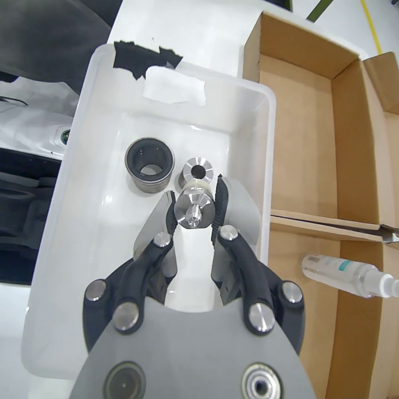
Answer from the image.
> Is the white bin at (267, 124) at less than 400 millimetres from the camera? Reply YES or NO.
YES
> What is the depth value of the spray bottle at (356, 282)? Give it in millimeters. No need to be exact.
199 millimetres
> Could you estimate how far the point at (328, 134) is from the camera? Give it in millimeters. No need to be exact.
333 millimetres
> Say how far the white bin at (267, 124) is from the spray bottle at (356, 282). Give it in millimeters. No need to be exact.
210 millimetres
> Where along the depth axis is the point at (167, 101), counting from the camera? Give it in millimeters. No need to be exact.
235 millimetres
> Which object lies further away from the lens, the point at (328, 266) or the point at (121, 70)?
the point at (328, 266)
